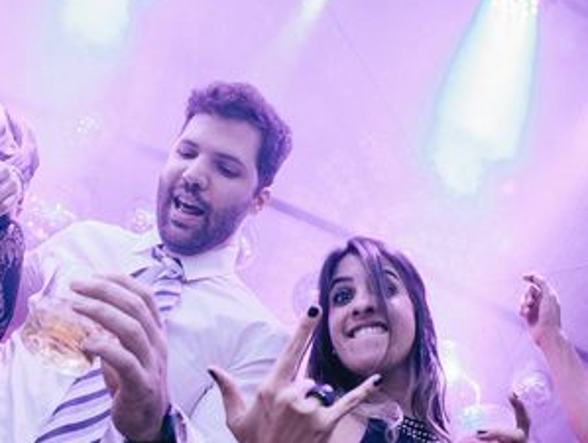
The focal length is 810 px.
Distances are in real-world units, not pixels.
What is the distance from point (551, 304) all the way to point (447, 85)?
6.41 m

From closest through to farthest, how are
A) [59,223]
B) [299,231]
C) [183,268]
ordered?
[183,268], [59,223], [299,231]

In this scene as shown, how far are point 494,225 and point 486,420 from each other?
23.5 feet

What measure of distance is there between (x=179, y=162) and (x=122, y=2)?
574 centimetres

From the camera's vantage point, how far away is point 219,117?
2.29 metres

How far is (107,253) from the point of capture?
211cm

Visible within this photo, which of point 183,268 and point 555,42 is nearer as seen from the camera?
point 183,268

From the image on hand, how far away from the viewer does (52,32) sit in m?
7.29

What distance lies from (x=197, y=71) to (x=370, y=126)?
5.90ft

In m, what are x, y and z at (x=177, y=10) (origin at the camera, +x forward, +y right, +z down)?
(7.72, -1.10, -1.94)

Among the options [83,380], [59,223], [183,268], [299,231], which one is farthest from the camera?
[299,231]

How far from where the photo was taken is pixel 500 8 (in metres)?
8.11

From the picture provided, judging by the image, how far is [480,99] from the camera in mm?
8428

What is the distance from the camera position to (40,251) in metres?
2.22

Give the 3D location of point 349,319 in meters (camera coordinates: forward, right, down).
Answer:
(1.98, 0.13, 0.24)

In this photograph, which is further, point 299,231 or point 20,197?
point 299,231

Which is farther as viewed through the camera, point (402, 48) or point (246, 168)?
point (402, 48)

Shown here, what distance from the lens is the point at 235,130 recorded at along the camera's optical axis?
2.27 meters

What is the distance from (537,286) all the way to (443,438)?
54 centimetres

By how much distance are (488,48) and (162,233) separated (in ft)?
21.9

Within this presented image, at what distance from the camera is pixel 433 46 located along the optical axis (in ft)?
27.2

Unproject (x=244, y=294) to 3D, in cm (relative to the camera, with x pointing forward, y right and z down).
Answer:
(209, -13, 19)

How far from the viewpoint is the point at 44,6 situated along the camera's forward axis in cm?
722
